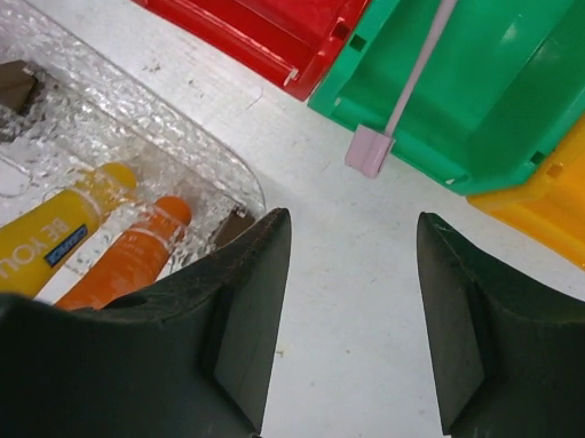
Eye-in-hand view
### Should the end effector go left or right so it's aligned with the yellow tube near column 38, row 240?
Left

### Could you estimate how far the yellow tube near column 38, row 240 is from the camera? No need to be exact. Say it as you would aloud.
Nine inches

